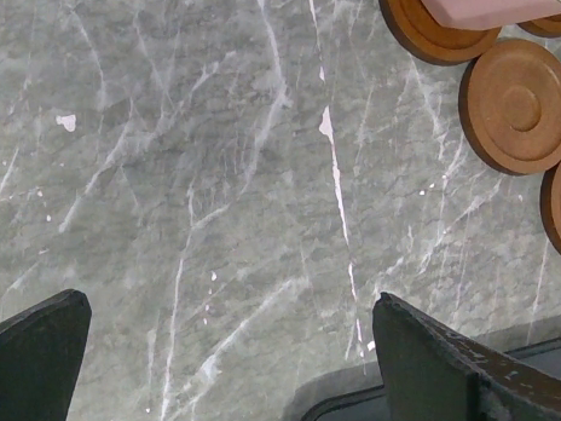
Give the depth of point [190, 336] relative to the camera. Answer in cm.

~33.8 centimeters

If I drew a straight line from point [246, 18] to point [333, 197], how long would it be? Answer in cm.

~14.0 centimeters

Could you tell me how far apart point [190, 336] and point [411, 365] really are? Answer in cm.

~24.5 centimeters

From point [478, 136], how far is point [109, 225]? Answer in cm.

~28.5 centimeters

